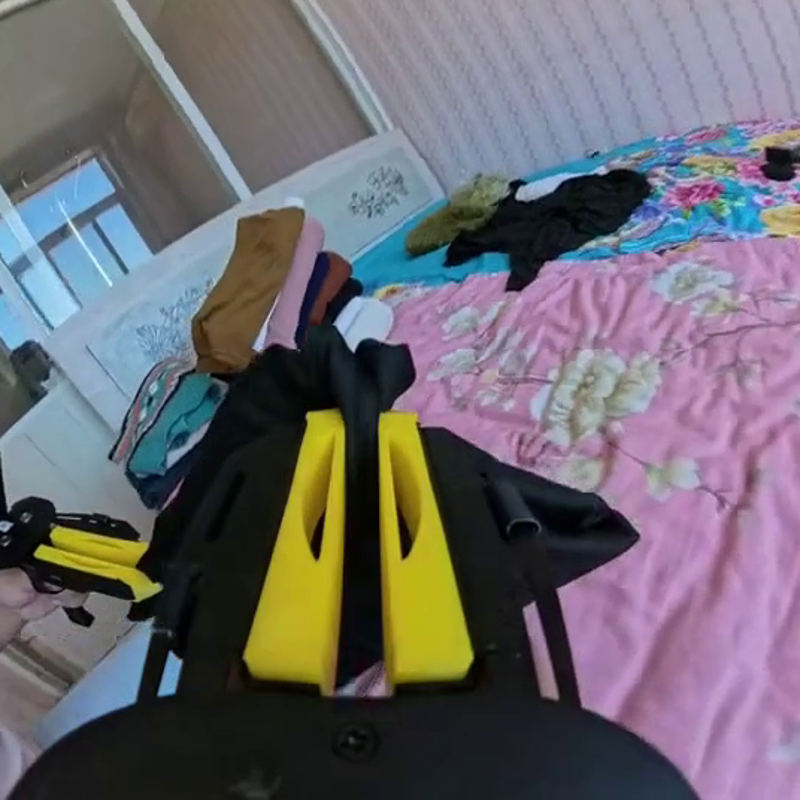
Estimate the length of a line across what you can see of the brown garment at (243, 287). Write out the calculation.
Real size: about 36.6 cm
Edge pixels: (208, 373), (277, 209)
Size in pixels = sqrt((277 - 208)^2 + (373 - 209)^2) = 178 px
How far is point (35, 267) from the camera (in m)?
1.21
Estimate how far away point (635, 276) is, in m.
0.60
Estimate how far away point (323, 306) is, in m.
0.85
